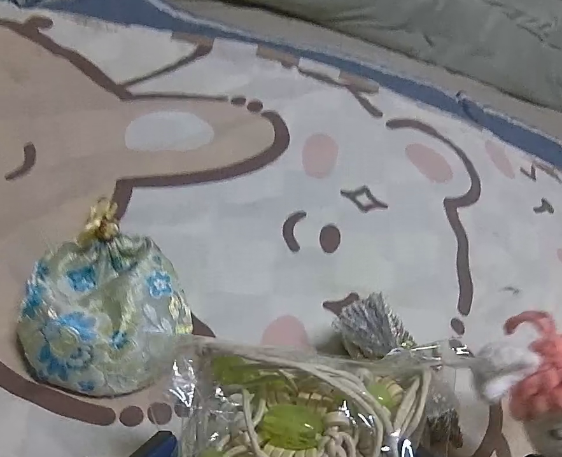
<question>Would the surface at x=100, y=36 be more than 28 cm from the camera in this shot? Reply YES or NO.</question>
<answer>YES</answer>
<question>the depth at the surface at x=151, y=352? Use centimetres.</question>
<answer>22.2 cm</answer>
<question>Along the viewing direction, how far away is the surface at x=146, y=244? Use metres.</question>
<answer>0.254 m</answer>
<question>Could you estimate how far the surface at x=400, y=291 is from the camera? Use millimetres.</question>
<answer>309 mm</answer>
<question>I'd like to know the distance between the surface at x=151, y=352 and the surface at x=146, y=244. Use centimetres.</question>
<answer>6.1 cm</answer>
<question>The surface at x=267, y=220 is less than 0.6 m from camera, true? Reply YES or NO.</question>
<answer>YES</answer>
